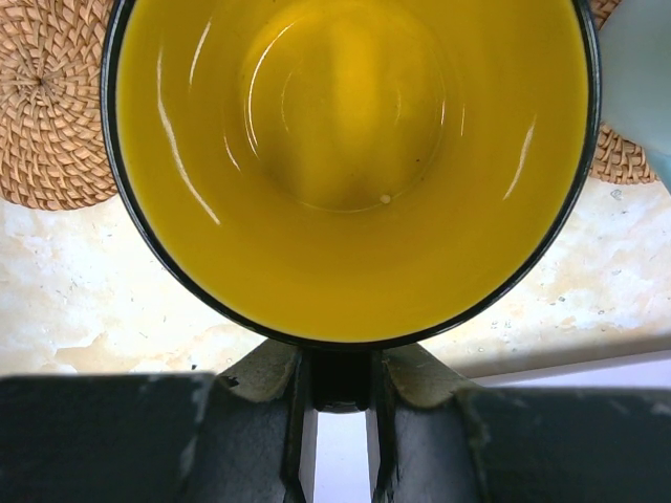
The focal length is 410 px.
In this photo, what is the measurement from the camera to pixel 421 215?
5.00 inches

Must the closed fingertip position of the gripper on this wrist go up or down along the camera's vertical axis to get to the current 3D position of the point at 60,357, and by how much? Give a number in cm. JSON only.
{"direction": "down", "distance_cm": 3.6}

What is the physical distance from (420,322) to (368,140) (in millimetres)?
85

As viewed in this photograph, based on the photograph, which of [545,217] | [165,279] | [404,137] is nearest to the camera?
[545,217]

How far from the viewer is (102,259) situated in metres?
0.195

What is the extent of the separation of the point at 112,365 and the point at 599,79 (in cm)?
23.3

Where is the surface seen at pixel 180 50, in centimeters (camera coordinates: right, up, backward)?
(-3.6, 4.5, -9.1)

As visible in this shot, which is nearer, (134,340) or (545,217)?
(545,217)

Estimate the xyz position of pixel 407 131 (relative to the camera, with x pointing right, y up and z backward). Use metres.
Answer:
(0.024, 0.044, -0.148)

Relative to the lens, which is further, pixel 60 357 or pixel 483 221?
pixel 60 357

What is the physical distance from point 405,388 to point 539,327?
16.3 cm

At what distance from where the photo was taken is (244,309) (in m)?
0.086

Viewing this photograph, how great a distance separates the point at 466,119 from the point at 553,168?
46mm

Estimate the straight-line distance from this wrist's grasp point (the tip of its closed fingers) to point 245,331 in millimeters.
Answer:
77

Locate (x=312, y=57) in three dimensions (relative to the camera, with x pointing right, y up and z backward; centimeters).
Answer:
(-1.0, 6.9, -14.3)

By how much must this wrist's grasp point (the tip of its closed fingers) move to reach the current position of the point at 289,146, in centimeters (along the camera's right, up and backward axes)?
(-2.0, 5.8, -0.1)

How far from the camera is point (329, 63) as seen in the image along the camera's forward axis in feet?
0.473

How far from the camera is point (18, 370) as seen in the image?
21.2 cm

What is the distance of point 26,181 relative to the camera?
18.0 cm

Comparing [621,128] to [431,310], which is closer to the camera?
[431,310]

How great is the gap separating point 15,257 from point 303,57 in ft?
0.551

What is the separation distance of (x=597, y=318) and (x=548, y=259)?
4.2 centimetres

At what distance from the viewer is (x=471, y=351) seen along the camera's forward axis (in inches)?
8.22

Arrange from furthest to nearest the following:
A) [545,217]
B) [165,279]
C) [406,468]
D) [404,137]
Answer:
[165,279], [404,137], [545,217], [406,468]

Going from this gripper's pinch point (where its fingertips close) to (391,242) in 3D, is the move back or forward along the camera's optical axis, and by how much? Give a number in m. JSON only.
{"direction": "back", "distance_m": 0.028}

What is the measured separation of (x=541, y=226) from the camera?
0.084 metres

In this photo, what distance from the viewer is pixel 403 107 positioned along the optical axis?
0.147 metres
